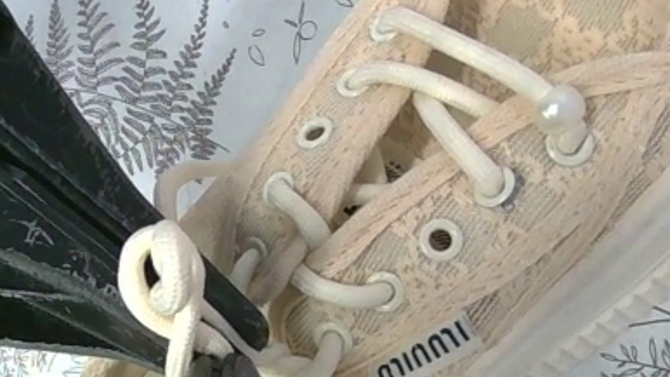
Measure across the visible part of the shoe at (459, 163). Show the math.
Actual size ≈ 9.7 cm
Endpoints: (331, 38), (625, 326)
Size in the image = √((625 - 331)² + (326 - 38)²) = 412 px
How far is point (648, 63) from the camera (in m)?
0.14
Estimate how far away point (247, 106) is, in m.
0.26
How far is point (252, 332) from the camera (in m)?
0.15
